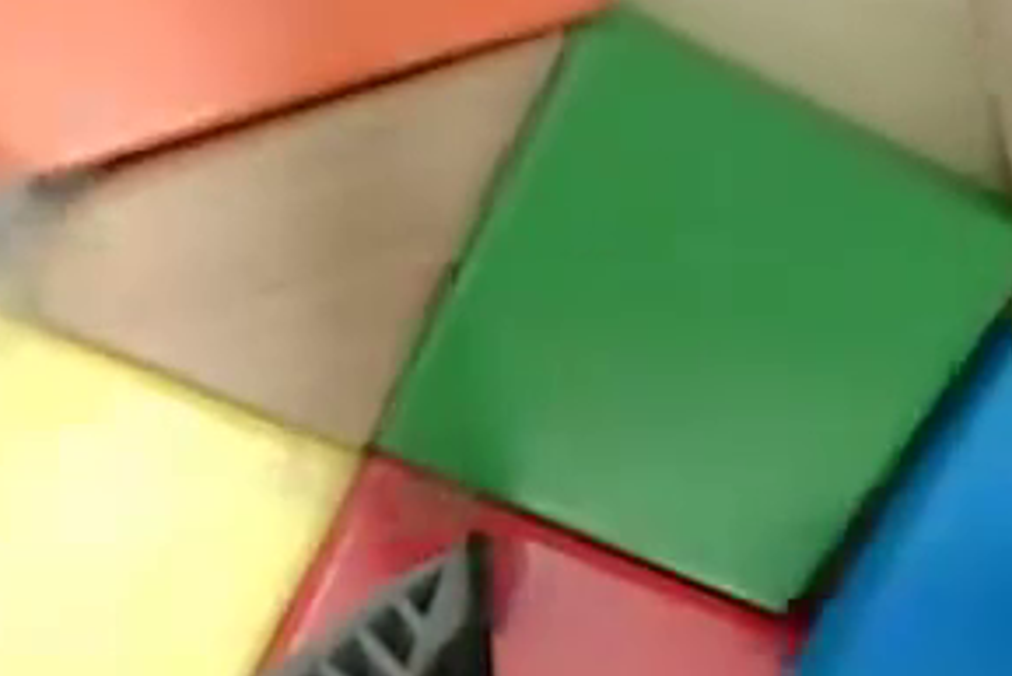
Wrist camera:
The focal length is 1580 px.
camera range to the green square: 11 centimeters
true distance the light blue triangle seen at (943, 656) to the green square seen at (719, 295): 3 centimeters
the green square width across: 4 centimeters
